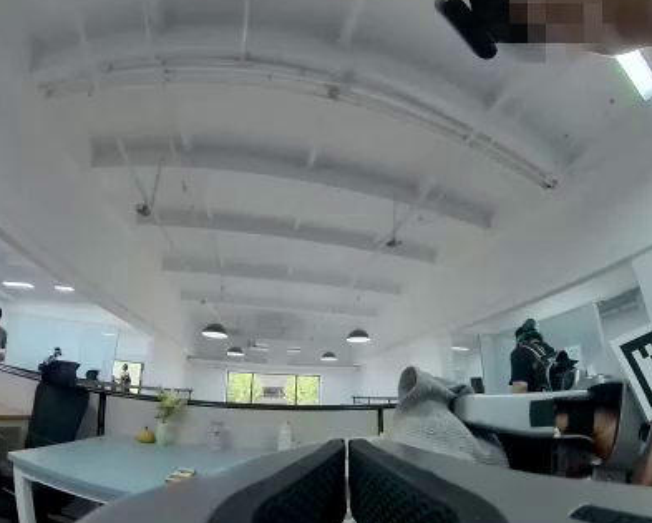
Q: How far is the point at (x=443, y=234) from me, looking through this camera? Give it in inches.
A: Around 163.6 inches.
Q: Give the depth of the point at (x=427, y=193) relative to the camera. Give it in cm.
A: 327.4 centimeters, roughly.
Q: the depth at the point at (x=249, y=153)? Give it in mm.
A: Somewhere near 2944 millimeters.
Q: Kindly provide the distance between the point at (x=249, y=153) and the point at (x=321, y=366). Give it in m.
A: Close to 4.961 meters.
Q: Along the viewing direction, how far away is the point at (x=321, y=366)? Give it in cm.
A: It's about 589.7 centimeters away.
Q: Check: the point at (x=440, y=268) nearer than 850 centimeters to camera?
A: yes
